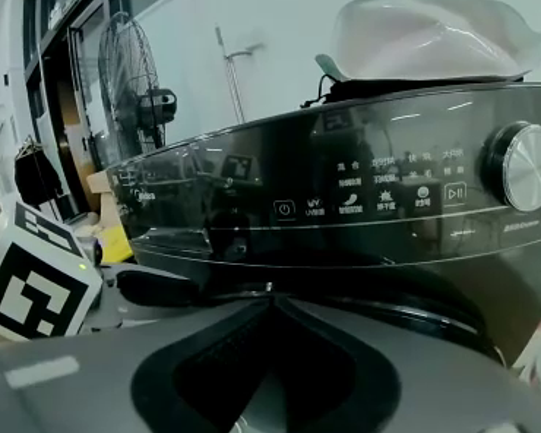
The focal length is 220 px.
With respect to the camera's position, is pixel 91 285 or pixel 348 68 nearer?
pixel 91 285

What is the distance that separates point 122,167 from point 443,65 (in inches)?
14.63

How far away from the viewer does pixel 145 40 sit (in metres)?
1.231

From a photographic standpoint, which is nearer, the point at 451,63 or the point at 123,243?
the point at 451,63

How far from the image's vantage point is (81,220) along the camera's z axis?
4.247ft

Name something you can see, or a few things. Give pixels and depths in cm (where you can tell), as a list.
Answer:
- silver dial (527, 166)
- control panel (394, 183): 14.9 cm

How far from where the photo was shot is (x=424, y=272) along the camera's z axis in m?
0.168

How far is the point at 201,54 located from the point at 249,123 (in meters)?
1.004

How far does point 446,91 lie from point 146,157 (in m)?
0.295

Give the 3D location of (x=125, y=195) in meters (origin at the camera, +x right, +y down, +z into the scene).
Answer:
(-0.211, -0.027, 0.288)

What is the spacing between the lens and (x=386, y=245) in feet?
0.557

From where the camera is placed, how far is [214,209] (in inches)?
8.65

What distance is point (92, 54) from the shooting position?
1443 millimetres

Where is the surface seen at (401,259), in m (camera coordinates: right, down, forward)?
(0.110, 0.038, 0.171)

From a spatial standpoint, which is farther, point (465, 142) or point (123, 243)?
point (123, 243)

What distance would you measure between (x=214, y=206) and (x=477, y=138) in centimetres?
23.3

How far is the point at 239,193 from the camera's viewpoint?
0.655 ft

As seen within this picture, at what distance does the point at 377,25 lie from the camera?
0.128 meters
